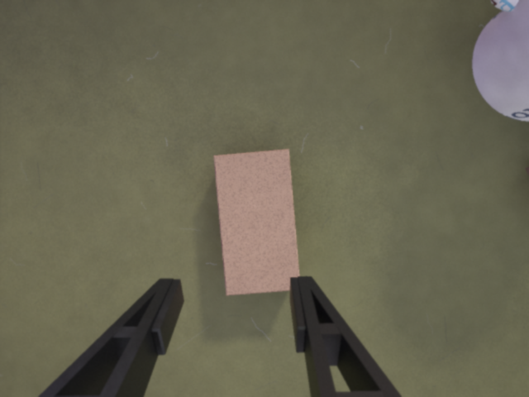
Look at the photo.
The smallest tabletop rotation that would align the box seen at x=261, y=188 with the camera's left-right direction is 85°.
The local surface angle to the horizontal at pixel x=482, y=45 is 89°.
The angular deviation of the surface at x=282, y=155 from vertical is 90°.
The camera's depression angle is 88°.
